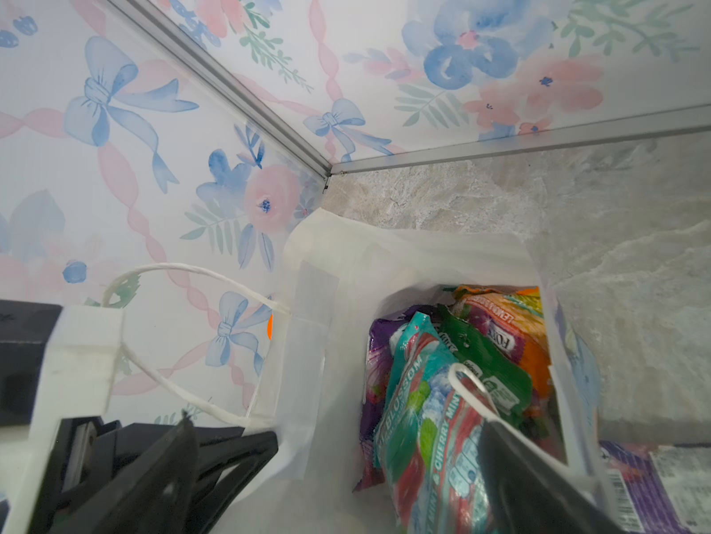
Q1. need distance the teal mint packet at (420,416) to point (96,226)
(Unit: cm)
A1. Looks like 50.6 cm.

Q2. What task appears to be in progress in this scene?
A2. Packing or unpacking a bag of packets

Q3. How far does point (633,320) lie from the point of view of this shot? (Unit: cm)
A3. Looks like 28.5 cm.

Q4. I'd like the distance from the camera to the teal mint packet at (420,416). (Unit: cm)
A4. I'd estimate 19.6 cm.

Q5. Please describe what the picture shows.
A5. A white bag holding several colourful packets stands on a marbled surface beside panels with a floral and ribbon pattern, with dark gripper parts visible in the foreground.

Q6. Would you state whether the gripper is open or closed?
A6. It appears to be open

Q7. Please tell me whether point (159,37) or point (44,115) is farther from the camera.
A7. Point (159,37) is the farther one.

